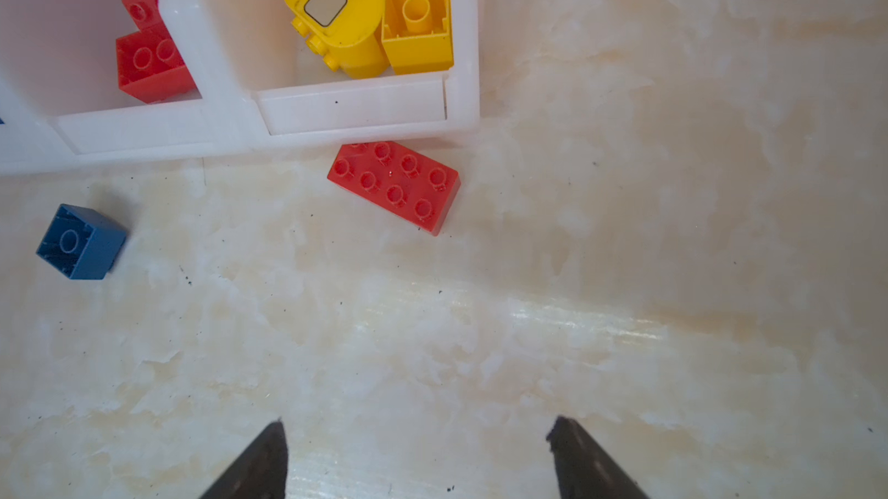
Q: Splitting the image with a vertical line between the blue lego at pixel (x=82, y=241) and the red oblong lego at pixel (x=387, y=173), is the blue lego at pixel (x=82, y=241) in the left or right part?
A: Left
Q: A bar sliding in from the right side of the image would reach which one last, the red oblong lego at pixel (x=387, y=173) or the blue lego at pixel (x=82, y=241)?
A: The blue lego
